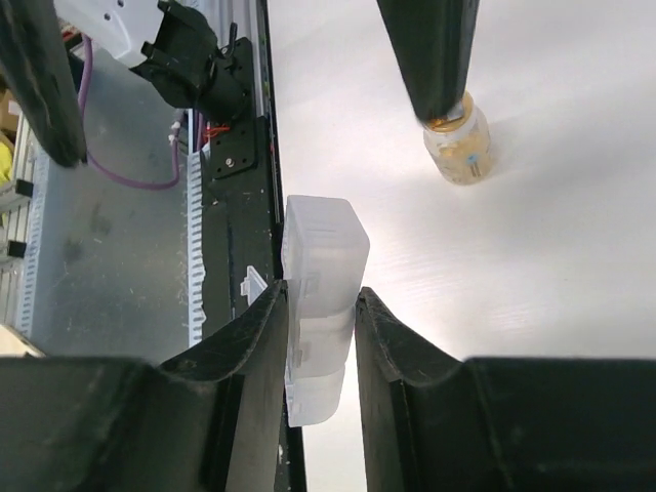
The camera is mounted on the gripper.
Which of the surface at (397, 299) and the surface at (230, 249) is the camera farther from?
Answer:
the surface at (230, 249)
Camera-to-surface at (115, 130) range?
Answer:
64.7 centimeters
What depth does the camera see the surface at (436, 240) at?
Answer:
37.3 centimeters
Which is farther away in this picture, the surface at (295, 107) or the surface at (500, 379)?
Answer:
the surface at (295, 107)
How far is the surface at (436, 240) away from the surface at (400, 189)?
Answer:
6.5 centimeters
